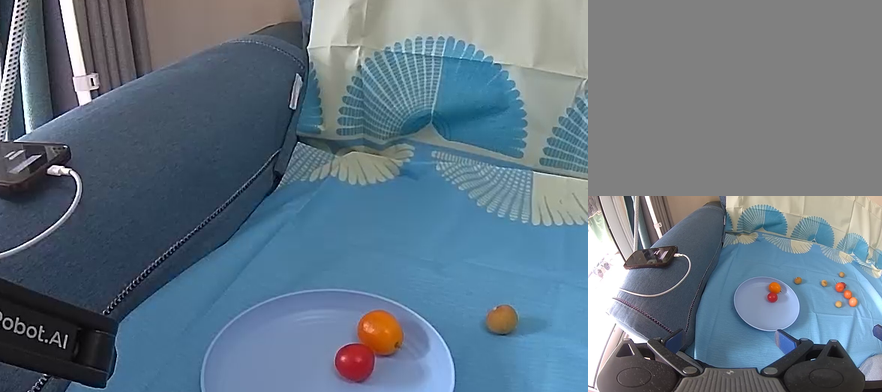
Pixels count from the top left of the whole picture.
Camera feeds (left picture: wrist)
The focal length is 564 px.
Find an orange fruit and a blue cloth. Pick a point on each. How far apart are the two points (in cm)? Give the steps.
Orange fruit: pixel (378, 331), depth ~ 45.3 cm
Blue cloth: pixel (385, 235), depth ~ 61.5 cm
Offset across the image ~ 9.0 cm
Depth offset = 61.5 - 45.3 = 16.2 cm
Total distance = sqrt(offset across the image**2 + depth offset**2) = sqrt(9.0**2 + 16.2**2) = 18.5 cm
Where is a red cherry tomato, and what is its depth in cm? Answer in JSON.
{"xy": [355, 362], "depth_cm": 42.9}
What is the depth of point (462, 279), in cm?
55.5
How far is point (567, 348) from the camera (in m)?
0.475
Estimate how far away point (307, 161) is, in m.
0.760
